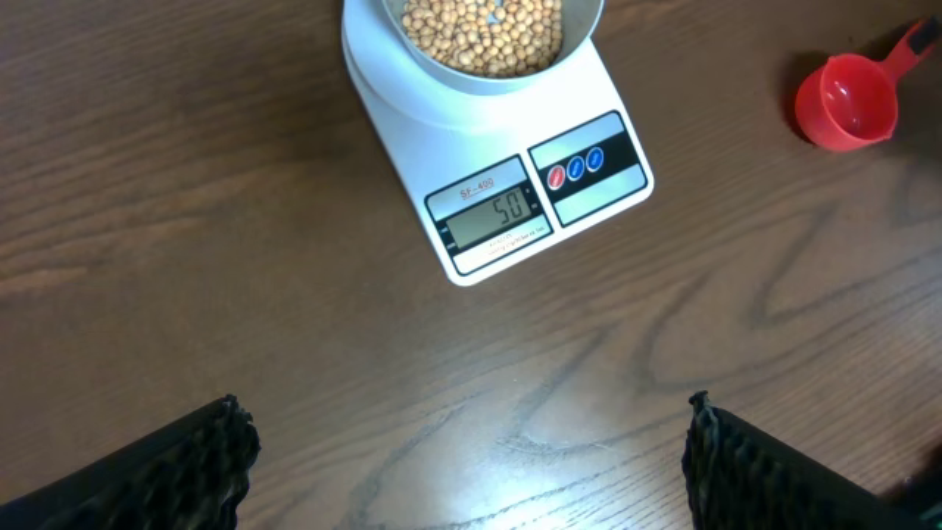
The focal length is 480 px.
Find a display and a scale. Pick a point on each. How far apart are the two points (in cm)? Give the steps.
Display: at (502, 211), depth ≈ 30.2 cm
Scale: at (521, 162), depth ≈ 30.3 cm
Gap across the image ≈ 3.3 cm
Depth gap = 30.3 − 30.2 = 0.1 cm
Distance = √(gap across the image² + depth gap²) = √(3.3² + 0.1²) = 3.3 cm
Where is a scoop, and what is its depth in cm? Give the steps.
Location: (845, 102)
Edge pixels: (861, 56), (892, 132)
Apparent size = √((892 − 861)² + (132 − 56)²) = 82 px
Actual size ≈ 5.7 cm
Depth = focal length × actual size / apparent size = 480 × 5.7 / 82 = 33.4 cm
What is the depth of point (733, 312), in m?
0.335
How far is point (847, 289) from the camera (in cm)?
34.7
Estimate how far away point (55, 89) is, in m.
0.295
